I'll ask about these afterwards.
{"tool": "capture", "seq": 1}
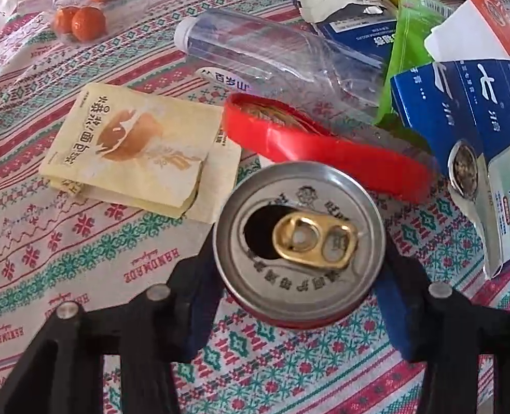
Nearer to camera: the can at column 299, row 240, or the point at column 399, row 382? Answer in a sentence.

The nearer one is the can at column 299, row 240.

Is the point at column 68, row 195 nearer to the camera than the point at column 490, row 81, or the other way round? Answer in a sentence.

The point at column 490, row 81 is closer.

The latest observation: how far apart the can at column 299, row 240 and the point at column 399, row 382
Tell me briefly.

Close to 13.3 centimetres.

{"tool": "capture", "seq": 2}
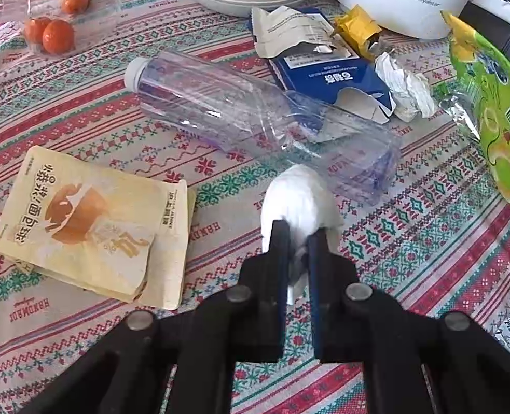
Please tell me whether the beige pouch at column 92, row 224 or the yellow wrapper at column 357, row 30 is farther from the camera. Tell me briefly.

Farther: the yellow wrapper

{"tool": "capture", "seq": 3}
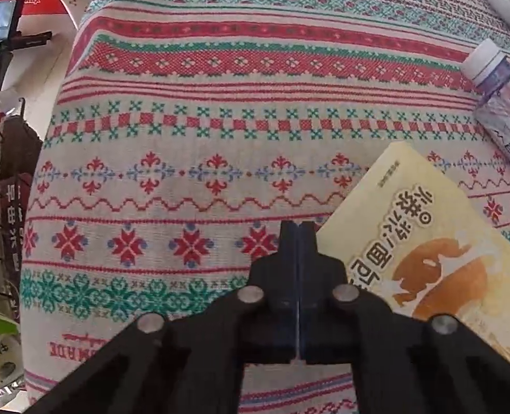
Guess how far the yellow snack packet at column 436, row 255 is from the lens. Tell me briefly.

Looks like 12.8 centimetres.

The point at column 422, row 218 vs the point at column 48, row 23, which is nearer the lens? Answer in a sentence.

I'd say the point at column 422, row 218.

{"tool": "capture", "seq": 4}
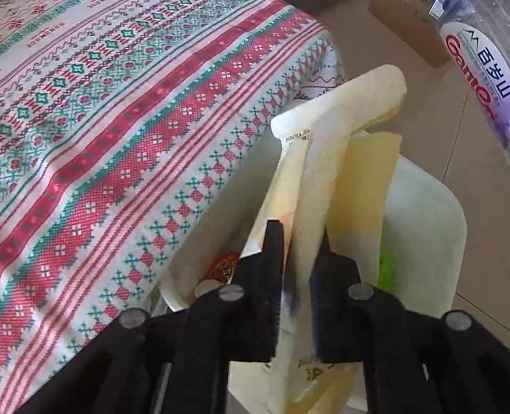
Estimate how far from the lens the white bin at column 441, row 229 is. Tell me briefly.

Depth: 28.1 centimetres.

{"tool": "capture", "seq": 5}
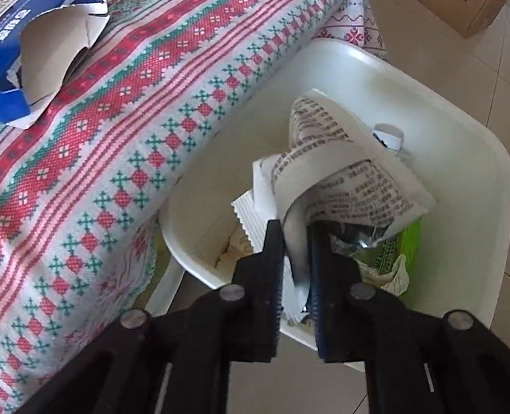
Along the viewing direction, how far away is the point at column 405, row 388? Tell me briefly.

Estimated at 4.9 centimetres.

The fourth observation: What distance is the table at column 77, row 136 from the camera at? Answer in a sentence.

The table at column 77, row 136 sits about 17.4 centimetres away.

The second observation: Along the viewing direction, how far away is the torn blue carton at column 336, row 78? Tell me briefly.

27.0 centimetres.

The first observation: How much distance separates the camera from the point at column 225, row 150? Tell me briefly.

Depth: 22.1 centimetres.

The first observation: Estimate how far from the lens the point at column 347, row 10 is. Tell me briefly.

23.1 centimetres or so.

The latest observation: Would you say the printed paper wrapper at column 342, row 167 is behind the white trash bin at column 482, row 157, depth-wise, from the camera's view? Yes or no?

No.

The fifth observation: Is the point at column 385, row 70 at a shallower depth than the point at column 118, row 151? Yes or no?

No.

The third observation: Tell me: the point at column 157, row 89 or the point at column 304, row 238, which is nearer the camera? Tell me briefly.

Should be the point at column 304, row 238.

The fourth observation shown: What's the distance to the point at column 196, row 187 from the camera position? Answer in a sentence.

The camera is 17.6 centimetres from the point at column 196, row 187.

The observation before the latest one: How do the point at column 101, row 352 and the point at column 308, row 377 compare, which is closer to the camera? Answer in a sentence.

The point at column 101, row 352 sits closer.

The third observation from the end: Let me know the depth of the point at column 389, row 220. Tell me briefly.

Depth: 13.7 centimetres.

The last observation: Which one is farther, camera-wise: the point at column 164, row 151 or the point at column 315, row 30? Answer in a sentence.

I think the point at column 315, row 30.

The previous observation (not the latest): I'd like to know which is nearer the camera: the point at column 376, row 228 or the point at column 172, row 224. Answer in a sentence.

The closer one is the point at column 376, row 228.

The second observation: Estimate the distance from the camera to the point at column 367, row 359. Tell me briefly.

About 6.5 centimetres from the camera.

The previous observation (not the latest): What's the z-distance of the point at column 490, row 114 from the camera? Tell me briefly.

Estimated at 12.7 centimetres.

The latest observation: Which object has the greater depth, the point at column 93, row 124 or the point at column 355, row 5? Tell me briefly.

the point at column 355, row 5

